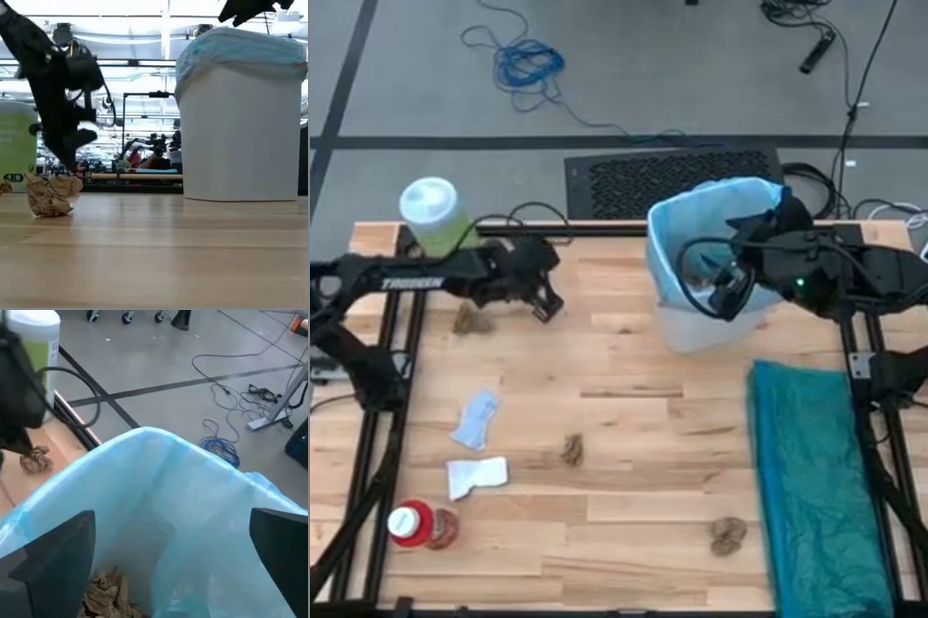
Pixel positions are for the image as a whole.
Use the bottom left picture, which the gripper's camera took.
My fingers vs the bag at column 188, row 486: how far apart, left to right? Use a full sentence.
To be in line with the bag at column 188, row 486, the fingertips should slide 2.5 cm to the right.
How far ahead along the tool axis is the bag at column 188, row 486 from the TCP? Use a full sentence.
Counting only the direction the gripper points, the bag at column 188, row 486 is ahead of the jaw tips by 12.1 cm.
